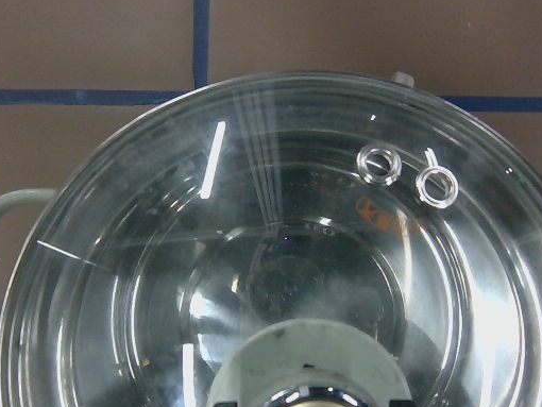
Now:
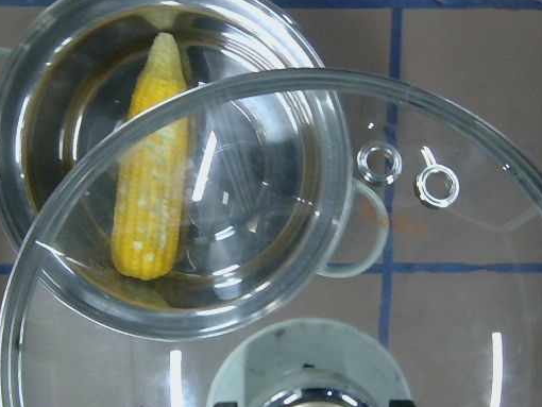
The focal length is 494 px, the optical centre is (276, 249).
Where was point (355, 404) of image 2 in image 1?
moved
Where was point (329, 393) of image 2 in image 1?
moved
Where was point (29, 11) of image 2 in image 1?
[74, 109]
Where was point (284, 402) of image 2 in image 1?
moved
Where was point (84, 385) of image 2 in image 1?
out of view
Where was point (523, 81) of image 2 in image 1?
out of view
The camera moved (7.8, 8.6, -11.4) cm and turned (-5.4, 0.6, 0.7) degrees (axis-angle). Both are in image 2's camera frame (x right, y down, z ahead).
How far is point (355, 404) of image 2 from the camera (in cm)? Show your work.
Same point in image 1: it moved, so can't triangulate
Estimated depth ~ 14.1 cm
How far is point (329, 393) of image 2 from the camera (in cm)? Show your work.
Same point in image 1: it moved, so can't triangulate
Estimated depth ~ 14.3 cm
